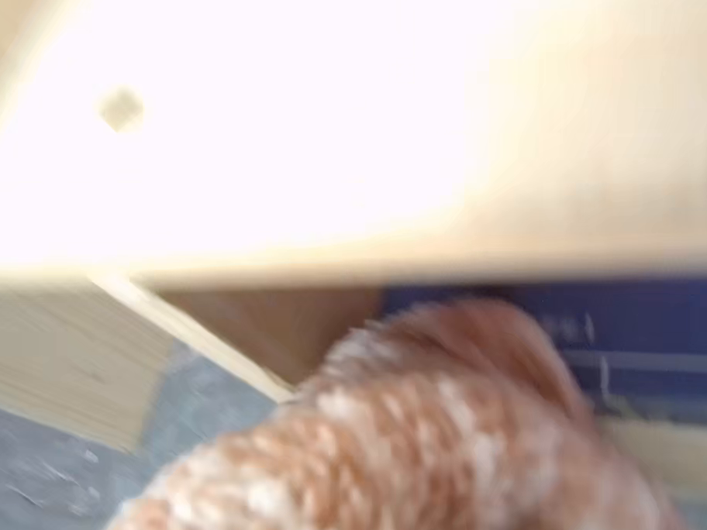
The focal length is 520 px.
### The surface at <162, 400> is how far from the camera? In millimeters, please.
397

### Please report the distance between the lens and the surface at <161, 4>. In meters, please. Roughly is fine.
0.11

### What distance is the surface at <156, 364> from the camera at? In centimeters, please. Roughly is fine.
40

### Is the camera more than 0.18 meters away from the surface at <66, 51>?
no

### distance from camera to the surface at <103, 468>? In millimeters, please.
388

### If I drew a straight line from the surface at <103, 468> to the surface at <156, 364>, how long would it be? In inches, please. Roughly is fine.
3

